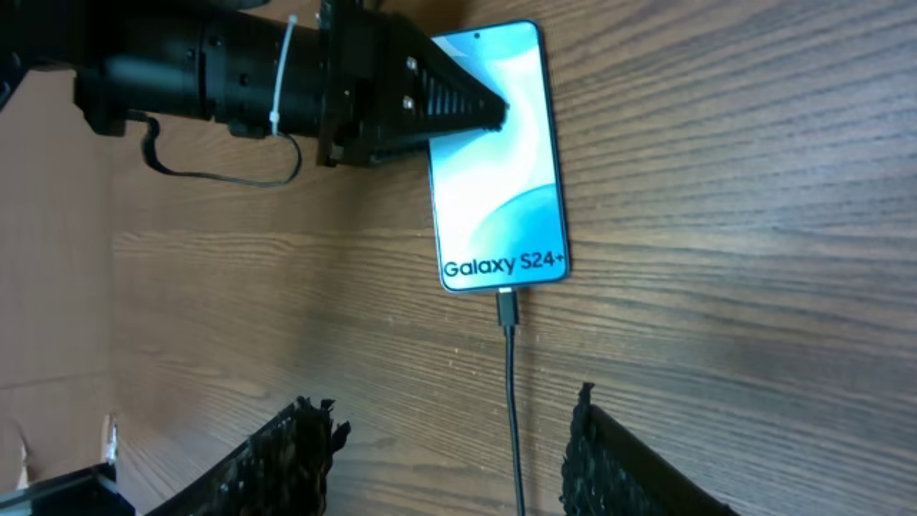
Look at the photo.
The side of the gripper that the phone is on is the right.
Along the gripper's pointing direction, the phone lies ahead of the fingertips by 20.8 cm.
